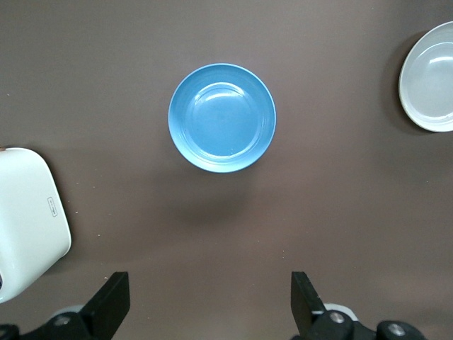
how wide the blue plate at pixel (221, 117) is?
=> ~19.9 cm
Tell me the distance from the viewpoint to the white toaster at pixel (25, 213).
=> ~43.9 cm
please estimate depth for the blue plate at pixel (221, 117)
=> ~52.4 cm
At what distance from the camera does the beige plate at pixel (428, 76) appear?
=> ~52.6 cm
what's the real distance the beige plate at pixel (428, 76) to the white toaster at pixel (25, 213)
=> ~76.2 cm
